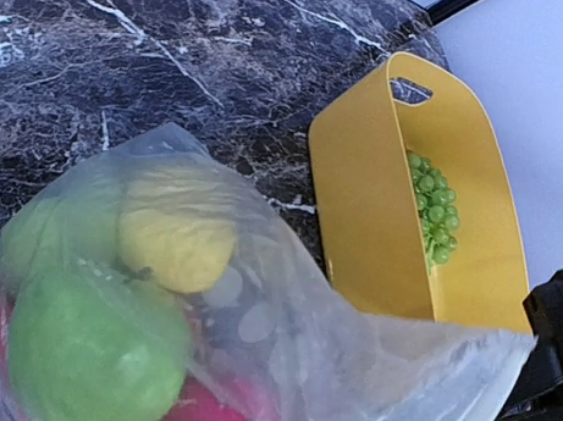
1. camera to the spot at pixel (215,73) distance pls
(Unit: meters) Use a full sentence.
The estimated depth of the spot at pixel (215,73) from the camera is 0.355 m.
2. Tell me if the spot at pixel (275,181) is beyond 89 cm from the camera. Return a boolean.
False
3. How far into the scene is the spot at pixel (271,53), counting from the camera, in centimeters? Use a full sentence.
From where the picture was taken, the spot at pixel (271,53) is about 40.8 cm away.
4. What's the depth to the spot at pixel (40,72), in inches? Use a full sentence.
In this image, the depth of the spot at pixel (40,72) is roughly 10.1 in.
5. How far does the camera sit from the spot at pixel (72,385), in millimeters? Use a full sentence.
The distance between the lens and the spot at pixel (72,385) is 136 mm.
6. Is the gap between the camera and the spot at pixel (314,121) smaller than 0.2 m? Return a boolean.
False
